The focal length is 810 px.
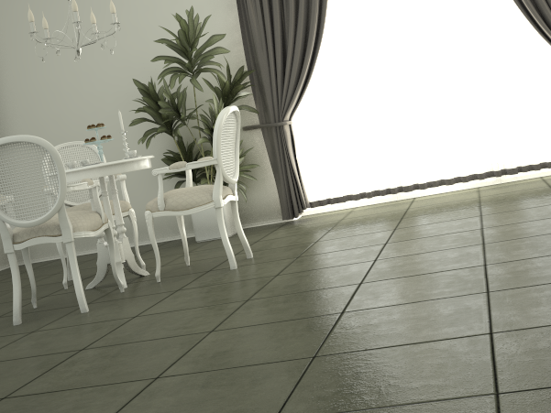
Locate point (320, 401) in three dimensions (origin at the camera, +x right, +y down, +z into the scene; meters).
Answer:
(0.13, 0.56, 2.38)

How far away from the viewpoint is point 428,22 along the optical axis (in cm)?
729

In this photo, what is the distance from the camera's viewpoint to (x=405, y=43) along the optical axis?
7296mm

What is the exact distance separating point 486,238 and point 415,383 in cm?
242

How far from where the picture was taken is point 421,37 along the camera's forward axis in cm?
726

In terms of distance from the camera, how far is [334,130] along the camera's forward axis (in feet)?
24.9

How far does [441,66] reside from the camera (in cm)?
731

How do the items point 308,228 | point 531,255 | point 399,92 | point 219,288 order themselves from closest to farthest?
point 531,255
point 219,288
point 308,228
point 399,92

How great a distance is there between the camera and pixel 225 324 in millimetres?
3692

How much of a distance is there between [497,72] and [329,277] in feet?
11.8

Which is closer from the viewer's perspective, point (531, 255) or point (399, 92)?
point (531, 255)

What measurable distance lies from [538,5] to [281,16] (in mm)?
2321

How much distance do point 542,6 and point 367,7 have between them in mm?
1578

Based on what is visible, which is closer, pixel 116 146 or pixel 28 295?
pixel 28 295

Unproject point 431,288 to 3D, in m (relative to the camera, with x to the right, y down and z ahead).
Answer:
(0.69, 0.36, 3.60)

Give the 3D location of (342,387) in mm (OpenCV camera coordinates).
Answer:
(202, 541, 2464)

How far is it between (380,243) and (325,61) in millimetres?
2803

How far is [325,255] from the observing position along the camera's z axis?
17.0 feet

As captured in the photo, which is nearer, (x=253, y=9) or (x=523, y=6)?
(x=523, y=6)

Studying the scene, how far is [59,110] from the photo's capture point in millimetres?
8281

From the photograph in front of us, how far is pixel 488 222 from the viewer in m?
5.25

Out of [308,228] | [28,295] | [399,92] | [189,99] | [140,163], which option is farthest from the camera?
[189,99]

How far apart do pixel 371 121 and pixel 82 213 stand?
10.8ft
